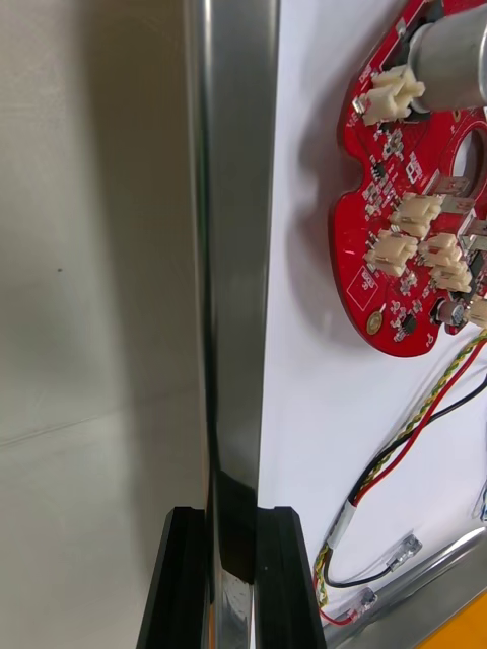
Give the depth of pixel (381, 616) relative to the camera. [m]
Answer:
0.267 m.
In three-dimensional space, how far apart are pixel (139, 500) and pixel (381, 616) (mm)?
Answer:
231 mm.
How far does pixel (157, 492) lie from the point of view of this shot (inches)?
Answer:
5.5 in.
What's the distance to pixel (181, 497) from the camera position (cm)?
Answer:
14.4 cm.
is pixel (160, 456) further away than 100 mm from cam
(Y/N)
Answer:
Y.
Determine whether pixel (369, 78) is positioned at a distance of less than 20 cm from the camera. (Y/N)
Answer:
Y.
